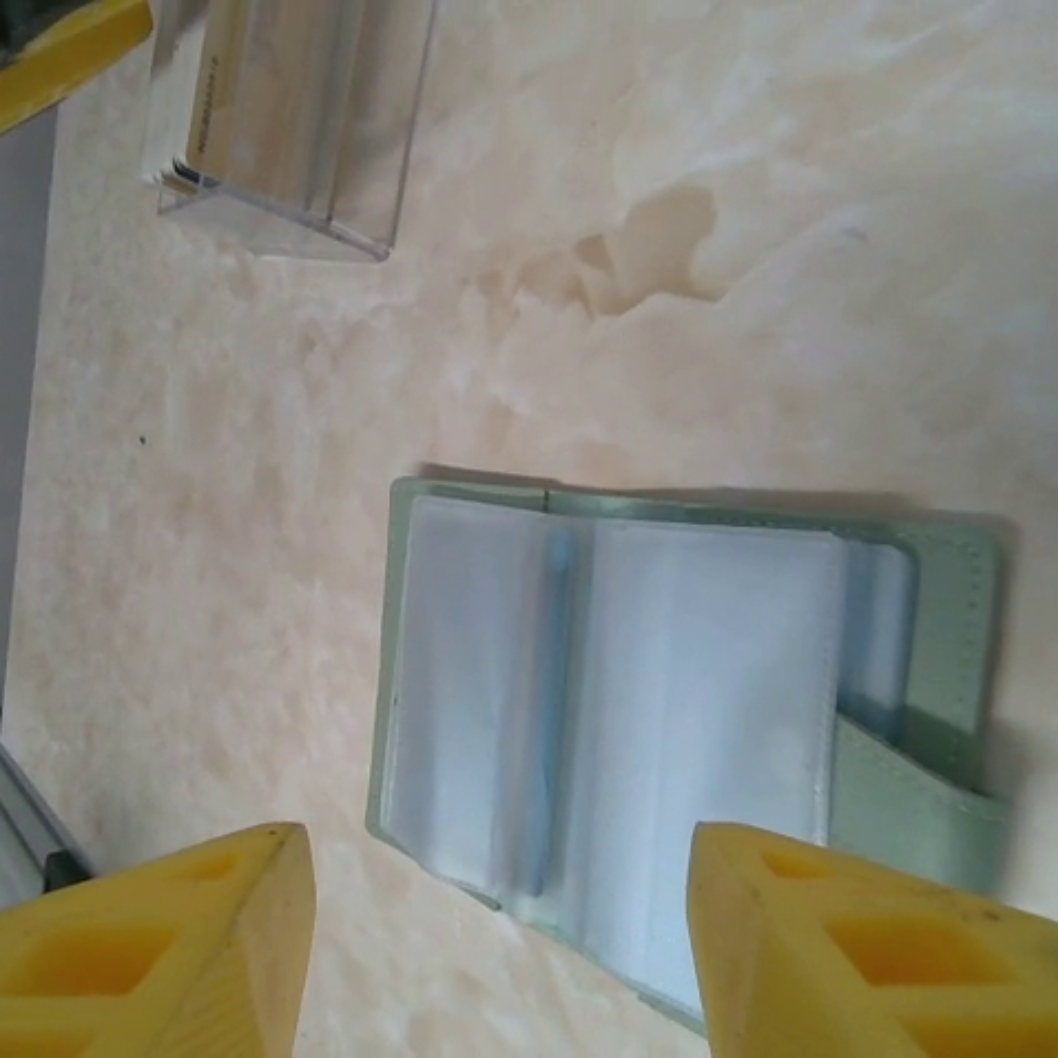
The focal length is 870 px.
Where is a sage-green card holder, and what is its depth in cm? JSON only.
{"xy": [857, 758], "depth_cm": 14.2}
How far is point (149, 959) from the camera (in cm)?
7.1
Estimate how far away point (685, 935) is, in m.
0.167
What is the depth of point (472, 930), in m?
0.228
